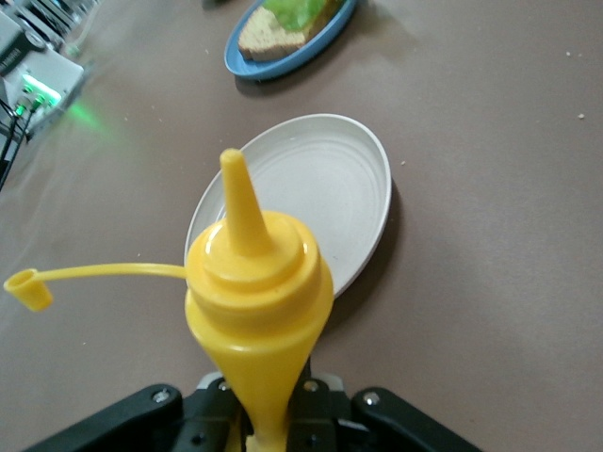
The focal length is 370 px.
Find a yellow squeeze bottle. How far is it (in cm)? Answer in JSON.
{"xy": [258, 275], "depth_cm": 8.9}
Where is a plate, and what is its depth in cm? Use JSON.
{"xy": [318, 167], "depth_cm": 32.3}
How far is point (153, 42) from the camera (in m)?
0.769
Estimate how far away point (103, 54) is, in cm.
95.8
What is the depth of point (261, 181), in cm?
35.3
